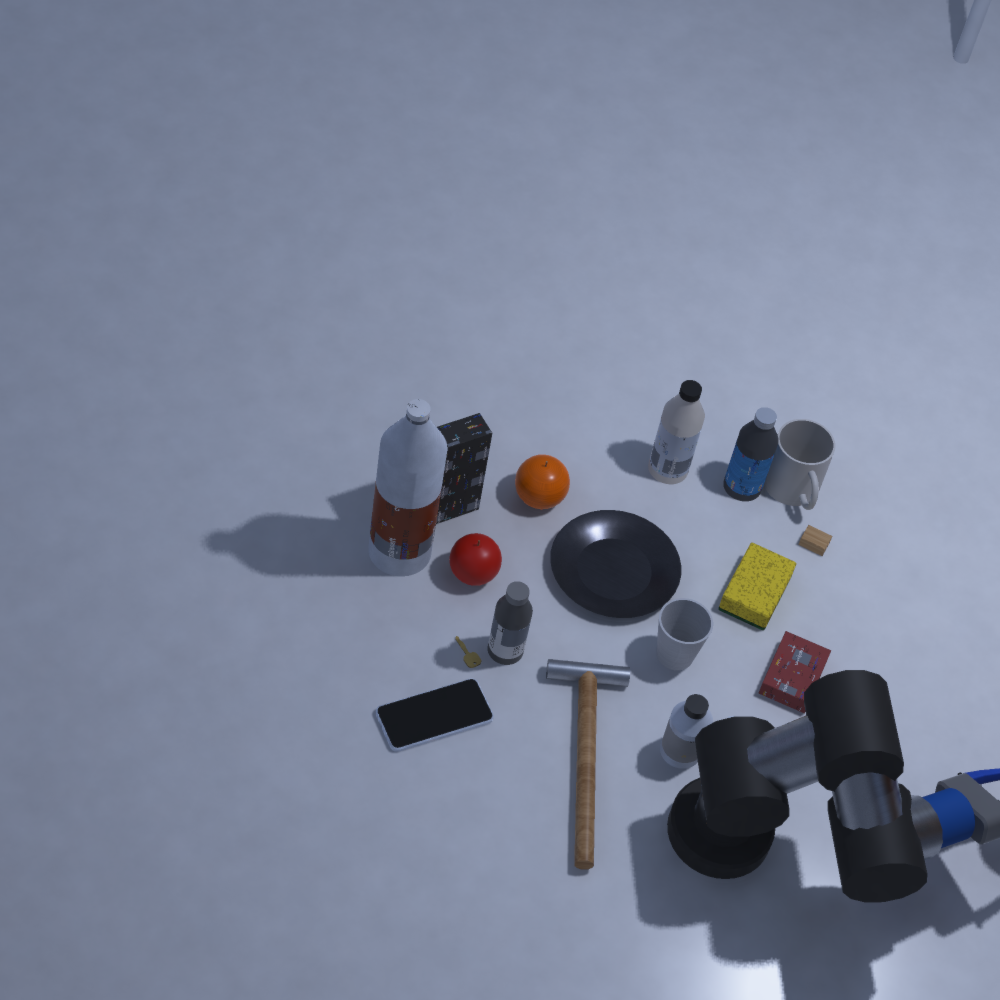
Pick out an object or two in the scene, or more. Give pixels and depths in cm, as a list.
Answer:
- cup (682, 632): 289.1 cm
- block (815, 540): 301.6 cm

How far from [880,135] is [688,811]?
1.398 metres

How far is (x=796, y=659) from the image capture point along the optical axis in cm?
287.6

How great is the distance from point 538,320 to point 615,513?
387 millimetres

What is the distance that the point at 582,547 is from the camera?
297.7cm

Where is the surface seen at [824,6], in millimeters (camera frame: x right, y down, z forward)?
(578, -878, 3770)

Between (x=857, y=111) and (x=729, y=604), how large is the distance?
109.9 centimetres

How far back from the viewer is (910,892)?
256.2cm

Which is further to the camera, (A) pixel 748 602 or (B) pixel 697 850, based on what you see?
(A) pixel 748 602

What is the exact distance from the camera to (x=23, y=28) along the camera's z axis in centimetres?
349.6

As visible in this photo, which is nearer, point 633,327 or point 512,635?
point 512,635

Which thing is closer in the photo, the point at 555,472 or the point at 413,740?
the point at 413,740

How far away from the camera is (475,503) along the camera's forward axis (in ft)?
9.793

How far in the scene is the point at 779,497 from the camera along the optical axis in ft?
10.063

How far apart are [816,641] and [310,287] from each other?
0.938 meters

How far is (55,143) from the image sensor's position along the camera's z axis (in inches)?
131.65

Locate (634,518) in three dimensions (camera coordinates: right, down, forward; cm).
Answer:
(19.1, 2.6, 300.3)

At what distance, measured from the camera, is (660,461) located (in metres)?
3.040
